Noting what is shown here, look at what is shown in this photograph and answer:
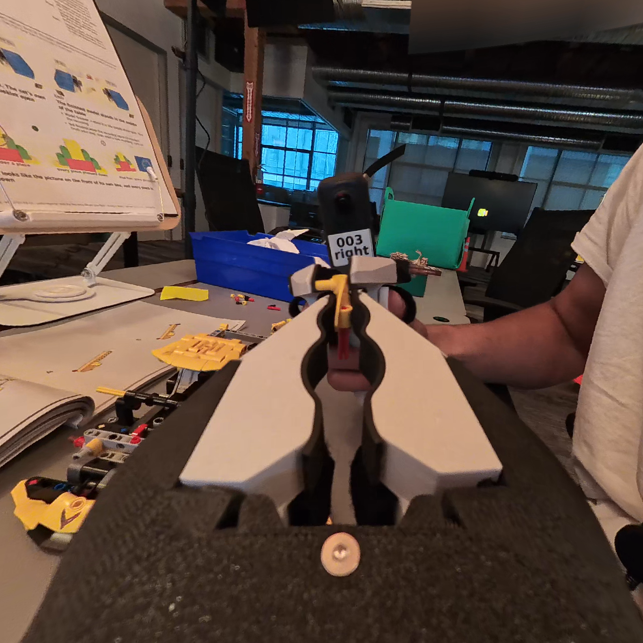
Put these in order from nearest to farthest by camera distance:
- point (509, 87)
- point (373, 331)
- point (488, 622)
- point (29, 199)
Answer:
point (488, 622) < point (373, 331) < point (29, 199) < point (509, 87)

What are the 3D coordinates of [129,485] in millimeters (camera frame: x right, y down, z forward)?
(-36, 32, 66)

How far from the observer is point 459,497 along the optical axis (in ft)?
0.192

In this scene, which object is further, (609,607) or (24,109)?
(24,109)

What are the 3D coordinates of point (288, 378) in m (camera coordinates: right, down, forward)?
(-0.008, 0.016, 0.089)

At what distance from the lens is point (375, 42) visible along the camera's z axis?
471.1cm

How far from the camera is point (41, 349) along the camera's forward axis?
38.4 centimetres

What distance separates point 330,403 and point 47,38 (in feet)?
1.988

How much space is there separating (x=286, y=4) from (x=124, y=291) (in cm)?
76.2

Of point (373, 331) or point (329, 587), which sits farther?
point (373, 331)

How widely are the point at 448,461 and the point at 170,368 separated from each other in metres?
0.360

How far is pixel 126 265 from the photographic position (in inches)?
95.83

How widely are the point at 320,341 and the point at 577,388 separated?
254.9cm

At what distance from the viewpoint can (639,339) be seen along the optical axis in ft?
0.760

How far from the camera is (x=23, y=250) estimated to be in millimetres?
3017

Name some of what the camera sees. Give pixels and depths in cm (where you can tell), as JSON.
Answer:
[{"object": "half-built car", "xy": [127, 439]}, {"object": "blue bin", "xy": [250, 262], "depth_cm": 66.8}]

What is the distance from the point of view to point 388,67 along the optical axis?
4933 mm

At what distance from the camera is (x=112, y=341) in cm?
42.2
